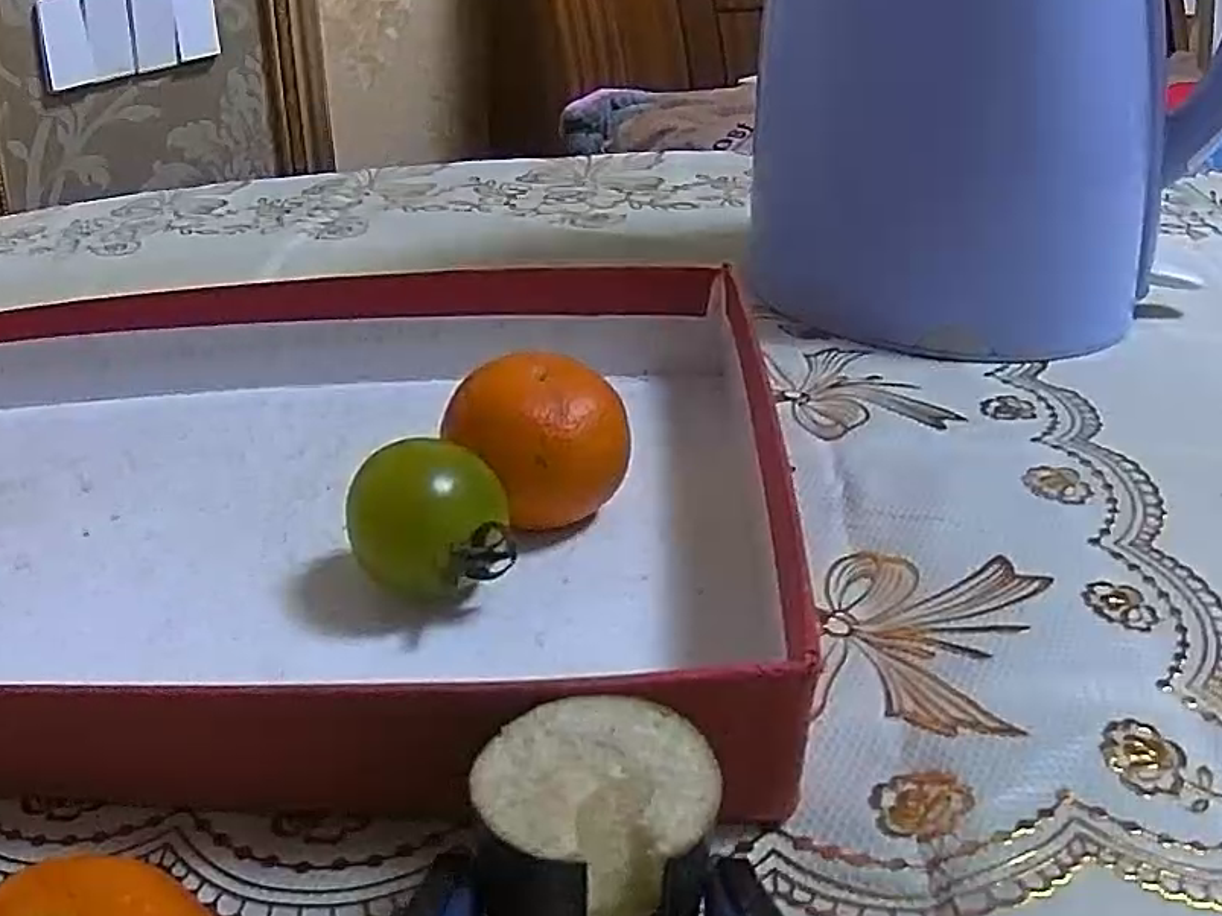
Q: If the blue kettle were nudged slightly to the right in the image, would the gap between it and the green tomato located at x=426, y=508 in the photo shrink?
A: no
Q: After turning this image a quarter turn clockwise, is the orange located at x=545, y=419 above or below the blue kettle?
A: above
